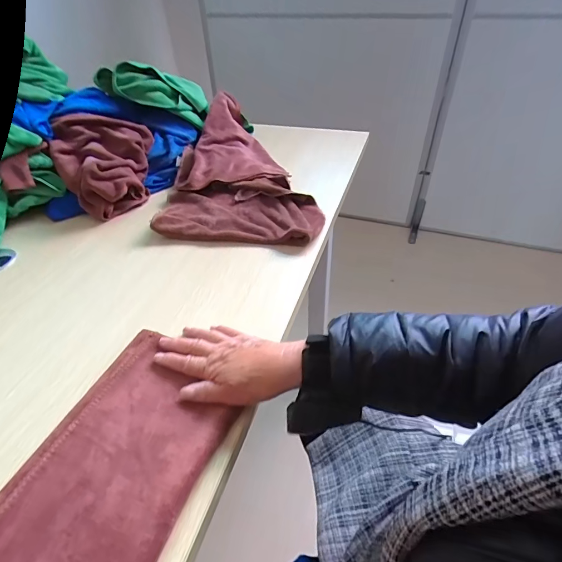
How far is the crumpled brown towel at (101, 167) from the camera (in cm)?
72.1
